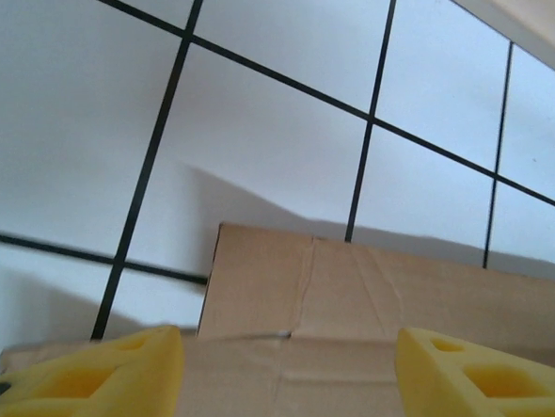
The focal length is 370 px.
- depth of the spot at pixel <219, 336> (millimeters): 157
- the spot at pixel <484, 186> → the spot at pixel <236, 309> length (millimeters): 172
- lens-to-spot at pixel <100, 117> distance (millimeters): 145
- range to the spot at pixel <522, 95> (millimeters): 250
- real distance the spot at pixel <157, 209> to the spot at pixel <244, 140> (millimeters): 49
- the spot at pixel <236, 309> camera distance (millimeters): 160
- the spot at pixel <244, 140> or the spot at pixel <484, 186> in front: spot at pixel <244, 140>
